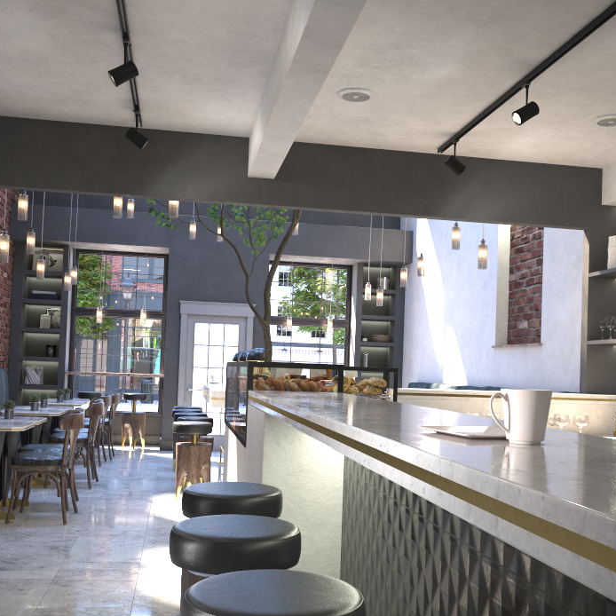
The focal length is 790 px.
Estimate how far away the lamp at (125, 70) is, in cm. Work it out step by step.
Endpoints: (111, 81), (135, 64)
Actual size ≈ 15.0 cm
Size in pixels = sqrt((135 - 111)^2 + (81 - 64)^2) = 29 px
Distance = focal length * actual size / size in pixels = 790 * 15.0 / 29 = 408.6 cm
